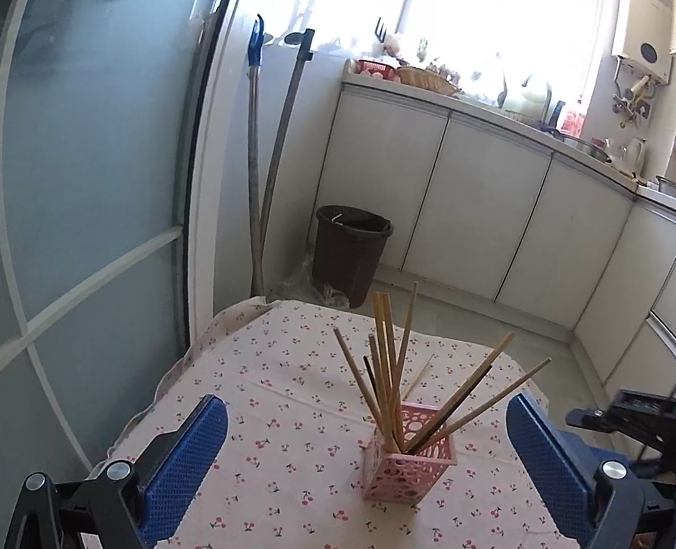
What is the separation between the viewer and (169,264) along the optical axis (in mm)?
424

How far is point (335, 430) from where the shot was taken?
16.23 inches

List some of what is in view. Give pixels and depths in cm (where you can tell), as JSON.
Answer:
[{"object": "dark waste bin", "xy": [351, 254], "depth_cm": 107.3}, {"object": "glass door", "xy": [61, 162]}, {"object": "pink openwork holder", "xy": [407, 462], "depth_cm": 28.8}, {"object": "cherry-print tablecloth", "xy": [280, 531], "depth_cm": 27.2}]

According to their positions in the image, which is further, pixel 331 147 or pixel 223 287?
pixel 331 147

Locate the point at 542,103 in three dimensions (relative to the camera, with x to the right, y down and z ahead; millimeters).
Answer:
(926, -831, 1265)

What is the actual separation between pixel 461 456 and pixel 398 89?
1.13 m

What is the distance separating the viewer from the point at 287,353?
1.731 feet

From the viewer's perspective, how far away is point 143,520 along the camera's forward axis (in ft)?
0.19

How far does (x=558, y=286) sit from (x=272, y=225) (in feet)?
3.61

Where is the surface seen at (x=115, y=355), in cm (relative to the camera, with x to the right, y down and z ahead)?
(-26.6, 8.8, 33.9)

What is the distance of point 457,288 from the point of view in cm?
131.9

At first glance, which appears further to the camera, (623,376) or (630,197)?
(630,197)

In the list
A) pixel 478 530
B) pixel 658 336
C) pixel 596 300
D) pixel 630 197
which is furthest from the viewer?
pixel 596 300

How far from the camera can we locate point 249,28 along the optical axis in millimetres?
366

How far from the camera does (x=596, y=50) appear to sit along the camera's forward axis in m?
1.15

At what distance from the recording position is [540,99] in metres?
1.26

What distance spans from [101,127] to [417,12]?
1.90m

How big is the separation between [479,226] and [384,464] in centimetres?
108.7
